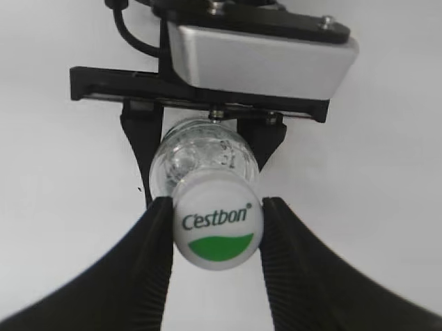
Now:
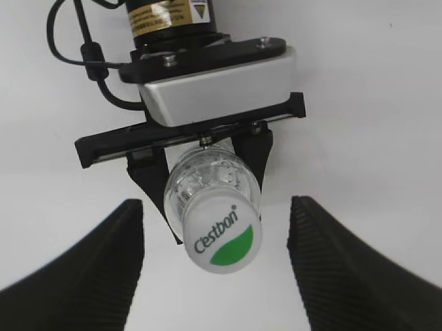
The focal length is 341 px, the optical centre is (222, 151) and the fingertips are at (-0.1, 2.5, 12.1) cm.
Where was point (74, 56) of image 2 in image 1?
out of view
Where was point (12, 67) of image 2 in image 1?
out of view
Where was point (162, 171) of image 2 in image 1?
[156, 131]
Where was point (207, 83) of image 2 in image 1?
[251, 49]
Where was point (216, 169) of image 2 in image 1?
[212, 147]
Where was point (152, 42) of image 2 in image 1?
out of view
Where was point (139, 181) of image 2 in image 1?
[129, 134]
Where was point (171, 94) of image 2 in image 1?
[207, 47]
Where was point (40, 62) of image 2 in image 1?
out of view
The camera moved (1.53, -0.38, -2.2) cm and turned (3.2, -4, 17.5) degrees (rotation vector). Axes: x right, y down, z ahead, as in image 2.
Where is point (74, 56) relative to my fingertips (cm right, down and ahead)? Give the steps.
Match in image 1: out of view, so can't triangulate
Depth by eye ≈ 29.6 cm
Right of the camera ≈ -12.7 cm
Down from the camera ≈ -8.2 cm
Offset = (right, down, depth) − fingertips = (-12.7, -8.2, 29.6) − (-0.1, 2.5, 12.1) = (-12.6, -10.7, 17.5) cm
Would closing now pinch that exact spot? no
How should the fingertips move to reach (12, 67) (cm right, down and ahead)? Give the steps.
Match in image 1: out of view, so can't triangulate
Depth by eye ≈ 29.4 cm
Right of the camera ≈ -17.9 cm
Down from the camera ≈ -7.2 cm
Offset = (right, down, depth) − fingertips = (-17.9, -7.2, 29.4) − (-0.1, 2.5, 12.1) = (-17.8, -9.7, 17.3) cm
Would closing now pinch that exact spot? no
